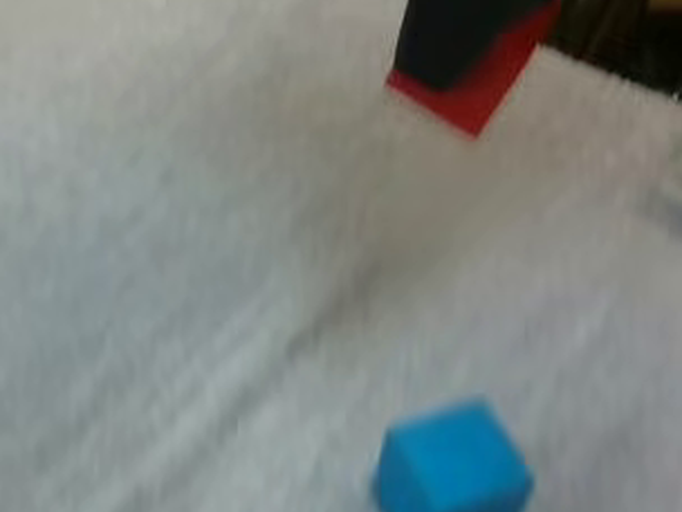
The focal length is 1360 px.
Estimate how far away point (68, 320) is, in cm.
55.5
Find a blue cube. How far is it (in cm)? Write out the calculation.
Pixel: (454, 483)
Opposite edges: (379, 508), (521, 457)
Apparent size = √((521 - 379)² + (508 - 457)²) = 151 px
Real size ≈ 5.5 cm
Distance = focal length × real size / apparent size = 1360 × 5.5 / 151 = 49.5 cm
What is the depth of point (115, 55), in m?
0.657
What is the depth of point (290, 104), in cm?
64.4
